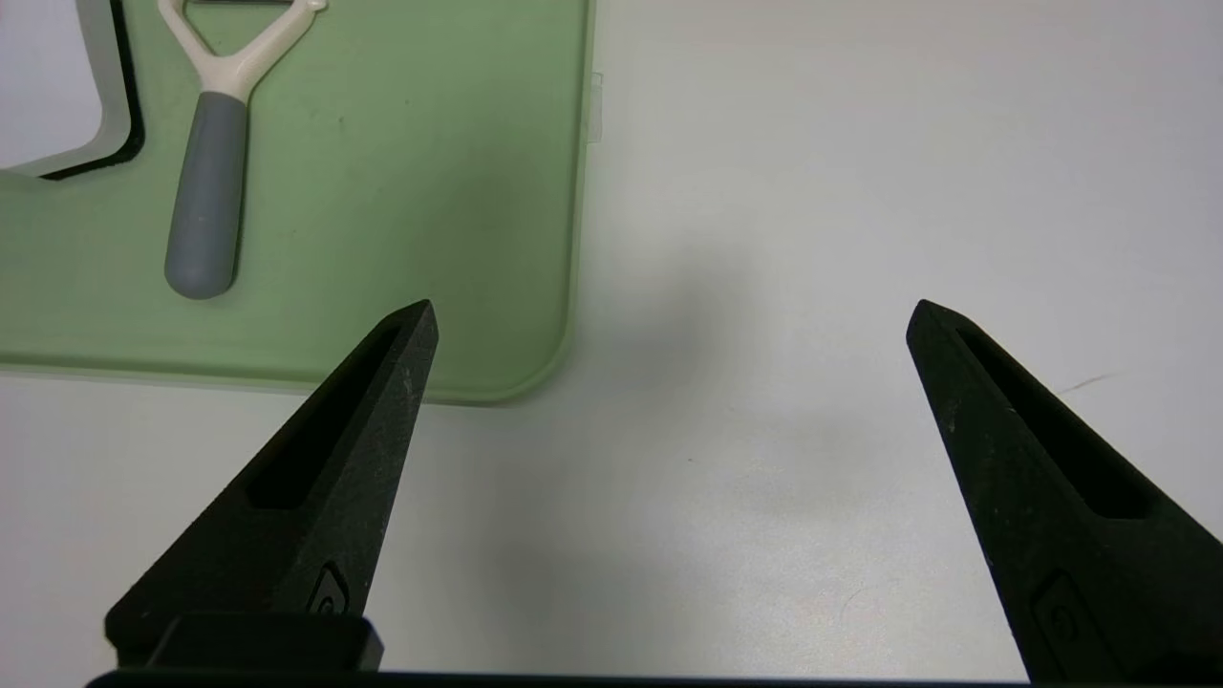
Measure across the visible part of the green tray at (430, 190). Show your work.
Real size ~ 14.8 cm
Opposite edges: (295, 44), (295, 381)
Apparent size = 381 - 44 = 337 px
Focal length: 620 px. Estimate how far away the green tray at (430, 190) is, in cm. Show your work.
Distance = focal length * real size / apparent size = 620 * 14.8 / 337 = 27.2 cm
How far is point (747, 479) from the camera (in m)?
0.243
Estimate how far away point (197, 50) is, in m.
0.259
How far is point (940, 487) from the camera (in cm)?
23.7
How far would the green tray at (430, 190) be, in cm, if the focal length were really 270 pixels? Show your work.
Distance = focal length * real size / apparent size = 270 * 14.8 / 337 = 11.9 cm
